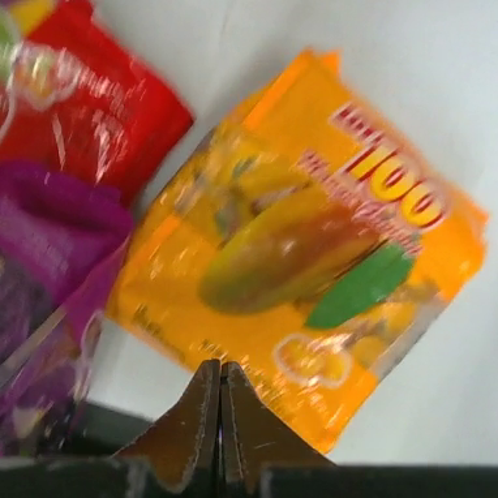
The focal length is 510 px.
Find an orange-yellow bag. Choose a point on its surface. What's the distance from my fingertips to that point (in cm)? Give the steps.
Where the fingertips would meet: at (217, 369), depth ≈ 14.9 cm
Orange-yellow bag: at (301, 250), depth ≈ 22.9 cm
Forward = object depth − fingertip depth = 22.9 − 14.9 = 8.0 cm
Right of the fingertips ≈ 3.7 cm
Down from the fingertips ≈ -4.4 cm
Distance = √(forward² + right² + down²) = √(8.0² + 3.7² + (-4.4)²) = 9.9 cm
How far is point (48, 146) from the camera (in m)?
0.23
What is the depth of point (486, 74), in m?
0.29
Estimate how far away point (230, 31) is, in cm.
28.2
